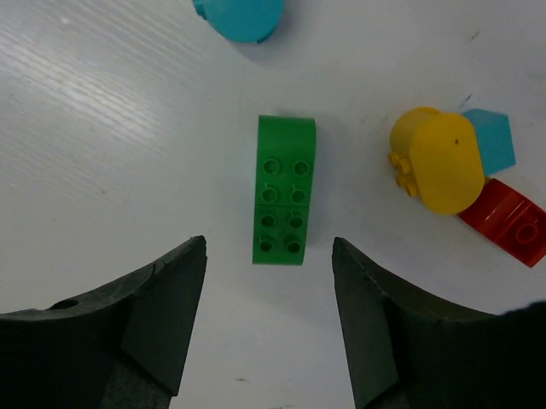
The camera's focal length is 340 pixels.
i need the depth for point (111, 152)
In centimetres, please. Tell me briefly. About 21.3 cm from the camera.
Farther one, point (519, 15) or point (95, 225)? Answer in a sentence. It's point (95, 225).
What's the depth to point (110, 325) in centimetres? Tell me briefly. Estimated at 6.7 cm.
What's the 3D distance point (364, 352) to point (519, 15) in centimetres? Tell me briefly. Looks like 21.7 cm.
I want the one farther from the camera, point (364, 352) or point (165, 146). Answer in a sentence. Point (165, 146) is the farther one.
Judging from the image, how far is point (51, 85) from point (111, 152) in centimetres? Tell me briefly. About 4.9 cm apart.
